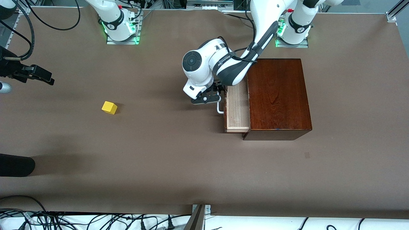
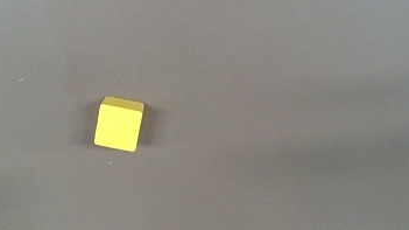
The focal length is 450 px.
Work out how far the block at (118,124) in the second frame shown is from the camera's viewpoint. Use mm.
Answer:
Approximately 523 millimetres.
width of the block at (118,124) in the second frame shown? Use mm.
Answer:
Approximately 51 millimetres.
